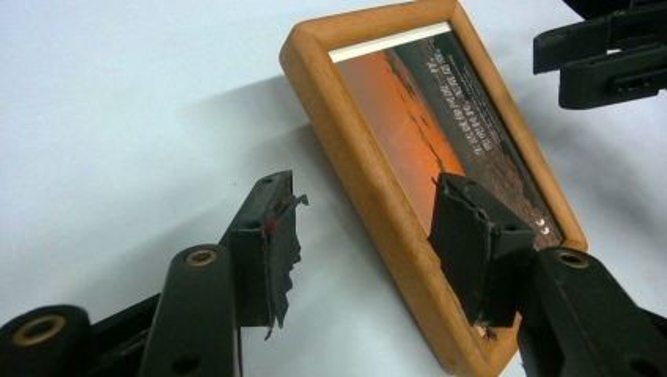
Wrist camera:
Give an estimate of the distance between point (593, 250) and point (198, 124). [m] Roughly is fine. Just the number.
0.26
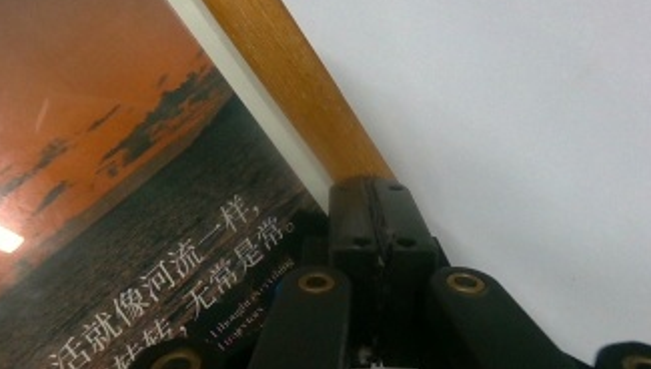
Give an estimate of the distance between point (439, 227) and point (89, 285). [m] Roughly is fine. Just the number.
0.10
